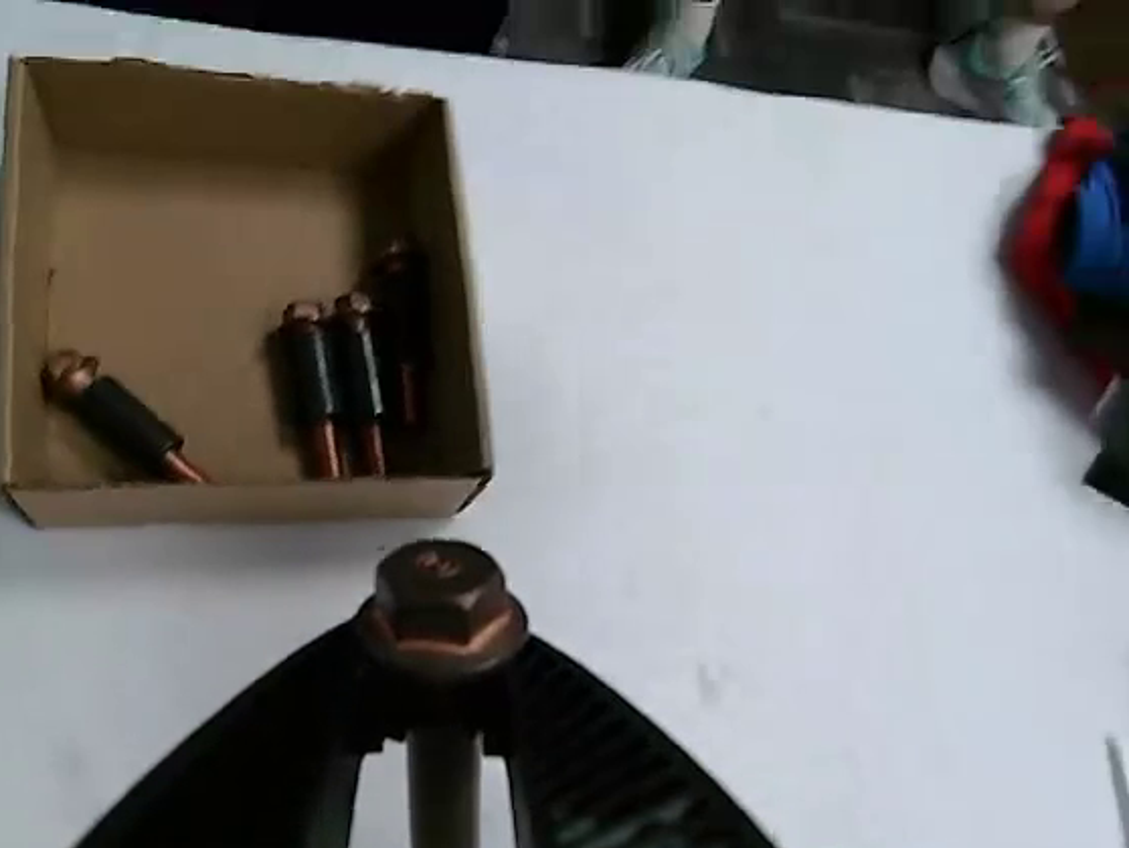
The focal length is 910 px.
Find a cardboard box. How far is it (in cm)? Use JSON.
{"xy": [452, 266], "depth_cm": 33.6}
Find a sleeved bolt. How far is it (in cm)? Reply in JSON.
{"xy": [116, 413], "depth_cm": 31.1}
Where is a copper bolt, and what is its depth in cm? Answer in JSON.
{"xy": [440, 608], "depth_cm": 11.8}
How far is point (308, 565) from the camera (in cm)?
33.0
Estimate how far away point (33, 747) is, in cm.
29.1
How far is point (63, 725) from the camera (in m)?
0.29
